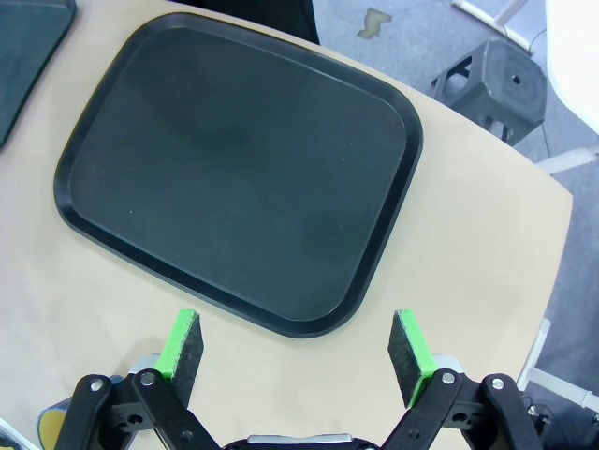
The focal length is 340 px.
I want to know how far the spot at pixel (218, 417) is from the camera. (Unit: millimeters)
305mm
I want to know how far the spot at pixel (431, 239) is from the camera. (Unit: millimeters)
326mm
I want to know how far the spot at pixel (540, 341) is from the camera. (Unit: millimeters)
1184mm
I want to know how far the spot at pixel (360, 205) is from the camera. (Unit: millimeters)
320mm
